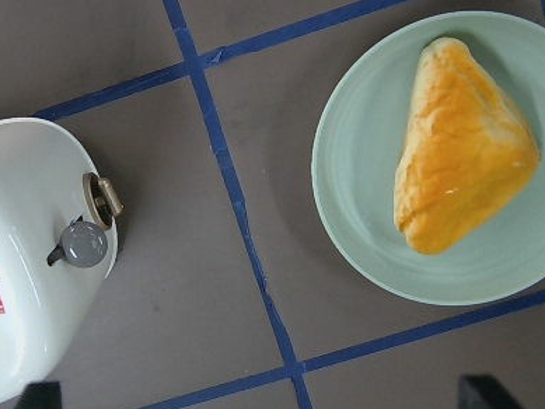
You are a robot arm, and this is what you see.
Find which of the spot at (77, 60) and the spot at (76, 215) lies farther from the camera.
spot at (77, 60)
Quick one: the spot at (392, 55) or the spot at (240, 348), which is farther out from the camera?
spot at (240, 348)
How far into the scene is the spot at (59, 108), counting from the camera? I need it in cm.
43.8
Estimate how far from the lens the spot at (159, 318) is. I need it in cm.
48.7
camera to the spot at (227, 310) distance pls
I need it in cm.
48.9
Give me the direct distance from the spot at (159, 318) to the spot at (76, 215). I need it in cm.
14.4
